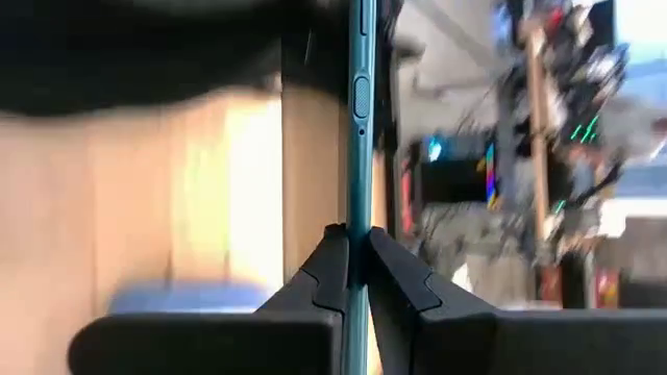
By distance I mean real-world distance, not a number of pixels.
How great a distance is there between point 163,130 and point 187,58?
6.0 cm

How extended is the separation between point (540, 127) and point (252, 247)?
2430 mm

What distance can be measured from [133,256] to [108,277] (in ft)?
0.060

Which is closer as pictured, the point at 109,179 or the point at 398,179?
the point at 109,179

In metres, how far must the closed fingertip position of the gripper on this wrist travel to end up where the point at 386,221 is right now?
0.360

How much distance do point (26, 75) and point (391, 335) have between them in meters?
0.234

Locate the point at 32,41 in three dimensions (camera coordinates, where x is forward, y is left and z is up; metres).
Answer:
(0.187, 0.167, 0.082)

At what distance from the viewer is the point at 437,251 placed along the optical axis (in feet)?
8.847

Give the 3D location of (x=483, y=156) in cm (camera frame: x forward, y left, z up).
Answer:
(222.9, -100.0, 21.0)

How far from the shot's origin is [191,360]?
3.5 cm

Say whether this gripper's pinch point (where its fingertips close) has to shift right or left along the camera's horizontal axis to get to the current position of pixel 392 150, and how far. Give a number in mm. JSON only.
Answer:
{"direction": "right", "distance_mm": 73}

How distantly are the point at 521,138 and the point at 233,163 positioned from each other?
2.744 m

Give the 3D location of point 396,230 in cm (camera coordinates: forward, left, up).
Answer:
(46.8, -8.9, -5.8)

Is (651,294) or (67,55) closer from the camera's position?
(67,55)

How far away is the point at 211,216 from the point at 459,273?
9.895 ft

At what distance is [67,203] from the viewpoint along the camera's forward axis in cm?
19.7

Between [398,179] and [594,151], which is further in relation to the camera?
[594,151]

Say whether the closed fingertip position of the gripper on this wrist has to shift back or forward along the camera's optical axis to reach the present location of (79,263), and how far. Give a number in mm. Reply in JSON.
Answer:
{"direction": "forward", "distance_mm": 92}

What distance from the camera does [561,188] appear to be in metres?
2.267

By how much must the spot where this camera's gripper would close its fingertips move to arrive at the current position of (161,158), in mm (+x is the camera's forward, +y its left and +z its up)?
(129, 132, 39)

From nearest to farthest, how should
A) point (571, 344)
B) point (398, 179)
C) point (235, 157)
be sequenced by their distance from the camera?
1. point (571, 344)
2. point (235, 157)
3. point (398, 179)

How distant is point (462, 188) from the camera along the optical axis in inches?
89.85

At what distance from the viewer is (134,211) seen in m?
0.225

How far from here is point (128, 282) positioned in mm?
221

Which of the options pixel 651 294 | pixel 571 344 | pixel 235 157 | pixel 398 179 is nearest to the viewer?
pixel 571 344

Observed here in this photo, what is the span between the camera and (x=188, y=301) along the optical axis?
0.818 ft

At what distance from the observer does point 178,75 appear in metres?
0.248
